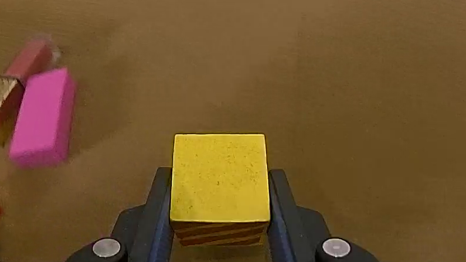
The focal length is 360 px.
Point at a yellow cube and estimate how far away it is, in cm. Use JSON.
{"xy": [220, 177], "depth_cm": 10.6}
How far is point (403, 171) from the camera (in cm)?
15.5
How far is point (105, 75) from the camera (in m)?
0.229
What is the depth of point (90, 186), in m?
0.174
